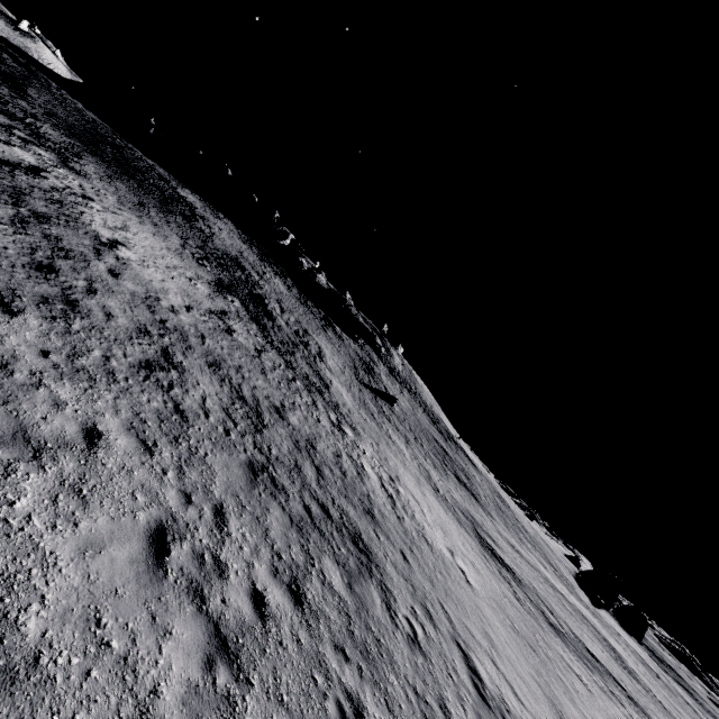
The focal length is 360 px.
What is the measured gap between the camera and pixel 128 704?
3.67m

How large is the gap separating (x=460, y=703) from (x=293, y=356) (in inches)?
864

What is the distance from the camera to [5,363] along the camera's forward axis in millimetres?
6199

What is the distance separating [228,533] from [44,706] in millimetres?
3785

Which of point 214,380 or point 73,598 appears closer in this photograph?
point 73,598

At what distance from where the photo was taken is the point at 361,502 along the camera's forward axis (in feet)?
46.0

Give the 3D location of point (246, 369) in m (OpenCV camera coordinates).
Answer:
(-5.25, 0.44, 16.72)

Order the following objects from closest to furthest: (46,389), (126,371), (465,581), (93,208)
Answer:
(46,389), (126,371), (465,581), (93,208)

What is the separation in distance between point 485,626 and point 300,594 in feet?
34.1

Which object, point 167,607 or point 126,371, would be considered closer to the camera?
point 167,607

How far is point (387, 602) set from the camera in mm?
9359

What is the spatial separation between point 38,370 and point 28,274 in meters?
4.28

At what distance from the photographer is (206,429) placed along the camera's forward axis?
9586mm

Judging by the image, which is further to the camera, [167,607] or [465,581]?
[465,581]

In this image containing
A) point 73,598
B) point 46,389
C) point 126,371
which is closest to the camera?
point 73,598

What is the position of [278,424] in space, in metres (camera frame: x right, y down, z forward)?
(-3.20, 2.54, 14.12)

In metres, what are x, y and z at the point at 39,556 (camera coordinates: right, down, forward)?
(-3.70, 2.28, 4.16)

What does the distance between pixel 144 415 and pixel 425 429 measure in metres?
44.7

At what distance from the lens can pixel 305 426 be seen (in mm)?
16344

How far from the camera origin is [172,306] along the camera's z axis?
16125mm

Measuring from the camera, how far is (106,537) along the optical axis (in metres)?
4.98

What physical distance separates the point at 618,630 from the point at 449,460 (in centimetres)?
3889

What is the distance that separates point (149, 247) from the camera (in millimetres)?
20703
